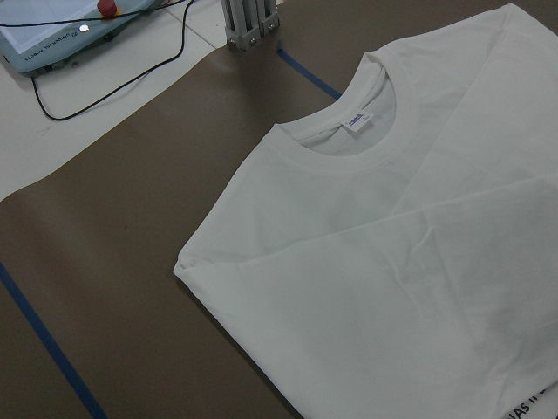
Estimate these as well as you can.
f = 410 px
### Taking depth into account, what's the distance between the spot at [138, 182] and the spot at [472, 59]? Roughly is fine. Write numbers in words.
forty-two centimetres

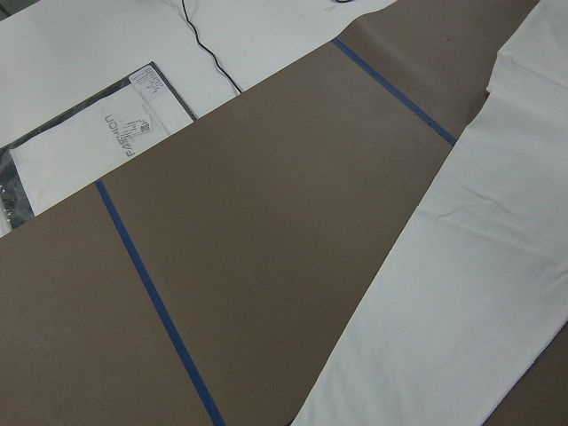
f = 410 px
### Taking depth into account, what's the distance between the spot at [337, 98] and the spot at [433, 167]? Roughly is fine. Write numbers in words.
sixteen centimetres

